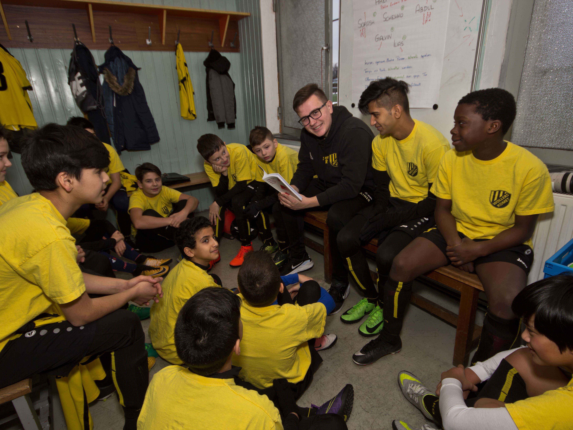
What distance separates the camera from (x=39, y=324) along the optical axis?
1152 mm

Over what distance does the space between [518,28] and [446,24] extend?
0.40m

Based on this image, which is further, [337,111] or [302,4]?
[302,4]

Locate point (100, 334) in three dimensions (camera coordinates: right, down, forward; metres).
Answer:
(-0.69, 0.44, 1.19)

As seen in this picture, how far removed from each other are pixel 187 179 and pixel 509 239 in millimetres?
3068

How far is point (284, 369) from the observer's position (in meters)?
1.32

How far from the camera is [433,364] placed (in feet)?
5.38

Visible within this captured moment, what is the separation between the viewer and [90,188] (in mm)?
1184

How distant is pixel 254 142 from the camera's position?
2.65 meters

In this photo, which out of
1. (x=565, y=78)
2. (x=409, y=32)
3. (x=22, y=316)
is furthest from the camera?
(x=409, y=32)

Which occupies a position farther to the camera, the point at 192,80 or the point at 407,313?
the point at 192,80

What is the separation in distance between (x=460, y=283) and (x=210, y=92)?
3.32m

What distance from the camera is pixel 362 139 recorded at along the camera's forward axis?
6.77ft

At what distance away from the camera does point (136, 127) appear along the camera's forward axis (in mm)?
3447

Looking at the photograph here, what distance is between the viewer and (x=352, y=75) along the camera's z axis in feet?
9.21

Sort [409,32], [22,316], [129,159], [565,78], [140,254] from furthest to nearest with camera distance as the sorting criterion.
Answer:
1. [129,159]
2. [140,254]
3. [409,32]
4. [565,78]
5. [22,316]

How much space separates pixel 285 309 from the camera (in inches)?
50.1

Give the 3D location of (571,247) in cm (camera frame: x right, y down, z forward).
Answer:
(123, 14, 139)

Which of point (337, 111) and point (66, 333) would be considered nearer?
point (66, 333)

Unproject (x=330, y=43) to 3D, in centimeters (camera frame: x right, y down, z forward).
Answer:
(41, -158, 297)

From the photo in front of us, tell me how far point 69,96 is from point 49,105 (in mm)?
205

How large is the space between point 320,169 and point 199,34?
2.50m

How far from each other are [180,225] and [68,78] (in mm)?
2156
